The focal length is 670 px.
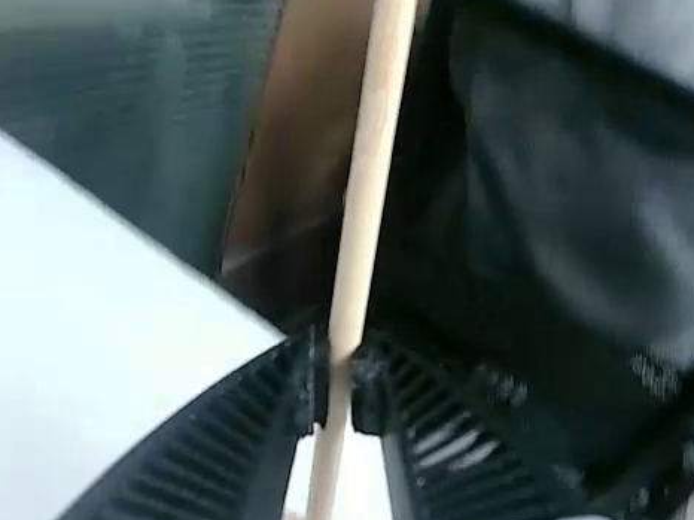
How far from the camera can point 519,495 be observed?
0.088 meters

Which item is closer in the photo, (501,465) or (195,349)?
(501,465)

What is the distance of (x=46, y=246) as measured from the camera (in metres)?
0.489

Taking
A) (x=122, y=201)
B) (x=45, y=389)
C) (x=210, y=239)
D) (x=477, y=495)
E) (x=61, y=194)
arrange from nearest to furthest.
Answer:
(x=477, y=495) < (x=45, y=389) < (x=61, y=194) < (x=122, y=201) < (x=210, y=239)

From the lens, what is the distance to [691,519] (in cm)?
149.4

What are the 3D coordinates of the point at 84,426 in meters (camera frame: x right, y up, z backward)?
(-0.149, -0.094, -0.390)

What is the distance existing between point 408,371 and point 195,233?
3.288 ft

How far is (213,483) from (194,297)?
1.356 feet

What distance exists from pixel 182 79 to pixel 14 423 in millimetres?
582

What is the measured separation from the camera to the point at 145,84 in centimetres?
82.2

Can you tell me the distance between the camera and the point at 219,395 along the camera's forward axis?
108 millimetres

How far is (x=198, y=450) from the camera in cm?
9.7

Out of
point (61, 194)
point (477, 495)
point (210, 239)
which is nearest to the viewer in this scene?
point (477, 495)

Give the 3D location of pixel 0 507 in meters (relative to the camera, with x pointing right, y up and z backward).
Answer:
(-0.170, -0.122, -0.341)

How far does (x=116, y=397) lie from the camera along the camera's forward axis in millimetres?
412

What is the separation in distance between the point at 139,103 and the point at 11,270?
426 mm

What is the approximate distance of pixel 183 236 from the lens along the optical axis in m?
1.064

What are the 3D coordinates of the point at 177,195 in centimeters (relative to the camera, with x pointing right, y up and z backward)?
(-24.8, 9.4, -99.6)

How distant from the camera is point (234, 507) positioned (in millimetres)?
87

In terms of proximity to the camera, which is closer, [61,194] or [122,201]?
[61,194]

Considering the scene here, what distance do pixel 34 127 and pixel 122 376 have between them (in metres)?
0.439

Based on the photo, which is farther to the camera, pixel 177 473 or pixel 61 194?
pixel 61 194

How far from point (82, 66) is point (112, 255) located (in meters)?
0.341
